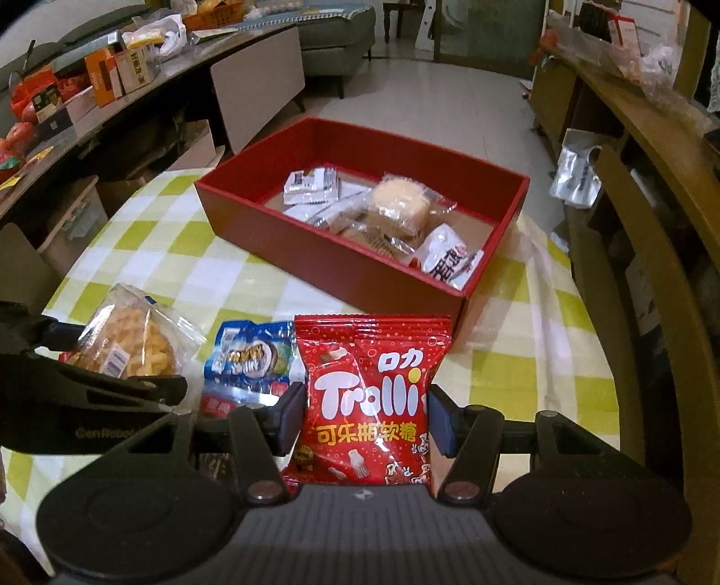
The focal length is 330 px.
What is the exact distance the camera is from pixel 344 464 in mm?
117

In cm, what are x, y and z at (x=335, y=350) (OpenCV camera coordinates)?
(-1.2, 1.6, 14.0)

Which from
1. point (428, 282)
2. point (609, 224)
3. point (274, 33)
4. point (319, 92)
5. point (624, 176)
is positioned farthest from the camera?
point (319, 92)

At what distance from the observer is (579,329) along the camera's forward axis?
28.5 cm

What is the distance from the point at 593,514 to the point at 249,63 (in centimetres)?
102.9

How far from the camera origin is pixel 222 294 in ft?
0.967

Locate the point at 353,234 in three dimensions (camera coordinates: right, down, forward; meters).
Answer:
(-0.011, -0.078, 0.329)

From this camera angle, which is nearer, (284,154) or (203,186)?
(203,186)

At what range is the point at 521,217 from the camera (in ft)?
1.168

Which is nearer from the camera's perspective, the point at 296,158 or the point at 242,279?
the point at 242,279

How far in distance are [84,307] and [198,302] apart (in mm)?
173

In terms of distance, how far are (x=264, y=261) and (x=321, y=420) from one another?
0.226 meters

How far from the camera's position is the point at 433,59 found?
1.737 meters

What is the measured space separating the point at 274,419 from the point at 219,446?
20mm

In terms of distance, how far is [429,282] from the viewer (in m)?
0.204

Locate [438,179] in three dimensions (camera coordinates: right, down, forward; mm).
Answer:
(83, -146, 344)

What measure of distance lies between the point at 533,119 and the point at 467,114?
33.5cm

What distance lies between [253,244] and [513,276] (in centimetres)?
25.0

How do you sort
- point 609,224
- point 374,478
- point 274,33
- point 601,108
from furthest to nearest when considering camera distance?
point 274,33 > point 601,108 > point 609,224 > point 374,478

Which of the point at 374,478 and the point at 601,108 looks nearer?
the point at 374,478

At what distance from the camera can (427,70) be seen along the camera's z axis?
1.565 metres

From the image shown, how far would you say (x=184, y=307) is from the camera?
287 millimetres

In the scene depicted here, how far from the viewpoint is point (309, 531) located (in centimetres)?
4.5
